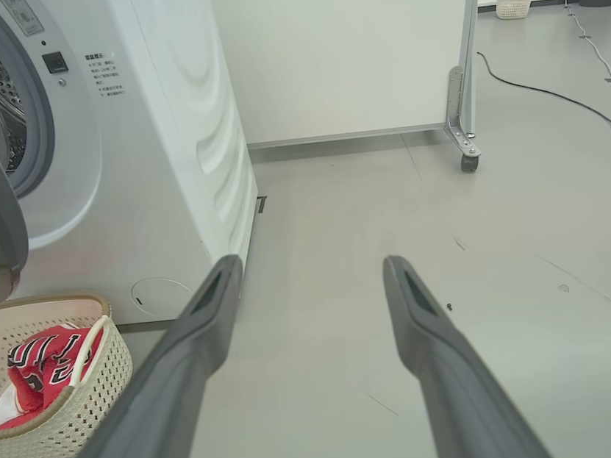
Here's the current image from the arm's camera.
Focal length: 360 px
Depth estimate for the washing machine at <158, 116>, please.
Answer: approximately 41.1 centimetres
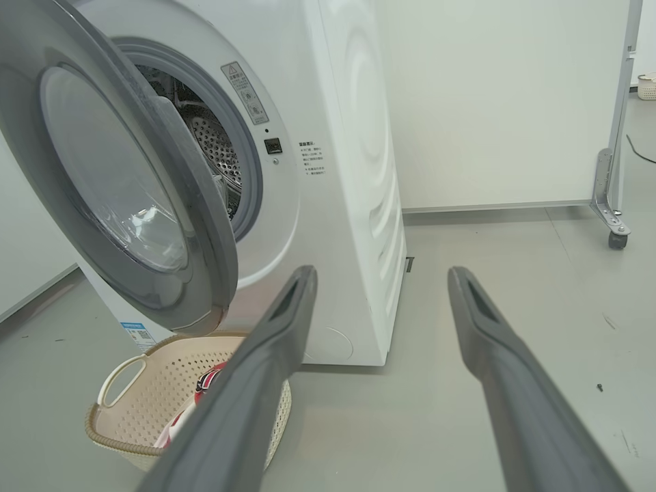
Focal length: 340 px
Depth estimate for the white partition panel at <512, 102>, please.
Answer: approximately 74.9 centimetres
